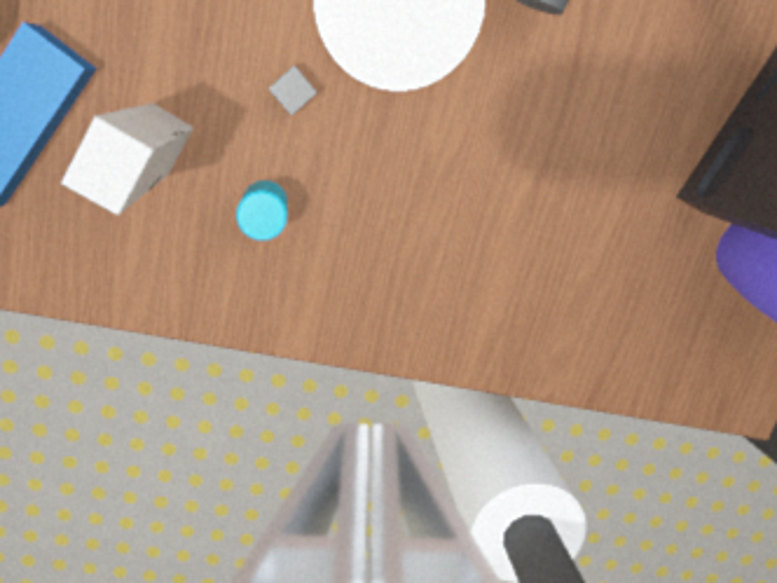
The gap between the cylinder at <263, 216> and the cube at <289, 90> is 4.4cm.
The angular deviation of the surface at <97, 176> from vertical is 90°.
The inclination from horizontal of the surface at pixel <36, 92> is 0°.
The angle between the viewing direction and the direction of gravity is 19°.
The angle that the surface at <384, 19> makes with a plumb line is 90°.
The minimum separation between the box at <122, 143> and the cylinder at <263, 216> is 4.7cm.
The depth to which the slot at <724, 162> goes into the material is 0.6cm.
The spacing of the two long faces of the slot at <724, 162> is 2.3cm.
